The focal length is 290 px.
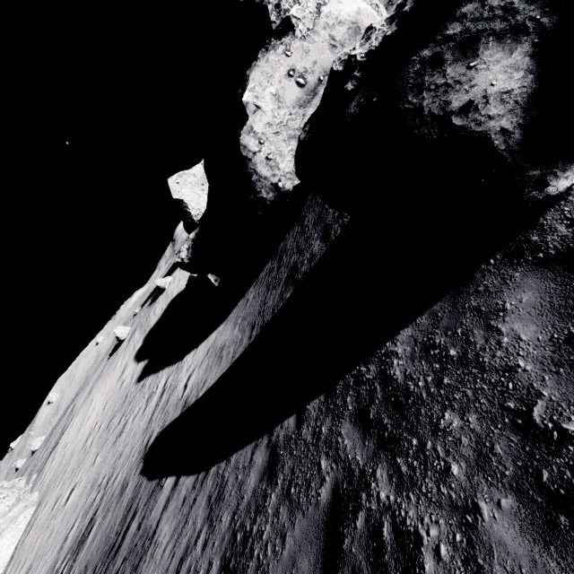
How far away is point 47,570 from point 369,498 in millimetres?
24749

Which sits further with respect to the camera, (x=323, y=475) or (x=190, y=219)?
(x=190, y=219)

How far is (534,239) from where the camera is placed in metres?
3.25

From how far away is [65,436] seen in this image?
3306 cm

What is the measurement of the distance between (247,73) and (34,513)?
131 feet

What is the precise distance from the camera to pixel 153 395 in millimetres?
22375

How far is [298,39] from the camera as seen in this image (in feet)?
44.3

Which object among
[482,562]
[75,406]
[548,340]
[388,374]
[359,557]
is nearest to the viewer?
[482,562]

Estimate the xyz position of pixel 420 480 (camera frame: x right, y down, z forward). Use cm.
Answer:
(139, 202, 300)

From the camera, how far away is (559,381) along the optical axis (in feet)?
7.80

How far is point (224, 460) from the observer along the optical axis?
807 centimetres

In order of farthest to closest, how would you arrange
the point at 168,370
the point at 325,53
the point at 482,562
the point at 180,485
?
the point at 168,370 → the point at 325,53 → the point at 180,485 → the point at 482,562

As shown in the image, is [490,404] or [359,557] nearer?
[490,404]

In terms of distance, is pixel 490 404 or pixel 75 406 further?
pixel 75 406

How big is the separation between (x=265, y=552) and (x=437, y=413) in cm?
374

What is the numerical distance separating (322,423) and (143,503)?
11.8 meters

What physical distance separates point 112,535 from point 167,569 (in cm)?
820

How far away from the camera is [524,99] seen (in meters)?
3.02

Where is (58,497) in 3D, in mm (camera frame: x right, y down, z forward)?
(-19125, 17622, 24047)

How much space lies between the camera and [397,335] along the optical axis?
447 centimetres

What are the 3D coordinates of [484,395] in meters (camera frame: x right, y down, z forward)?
(1.96, 1.08, 2.85)

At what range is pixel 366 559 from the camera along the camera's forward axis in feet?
9.99

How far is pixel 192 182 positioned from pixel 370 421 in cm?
3454
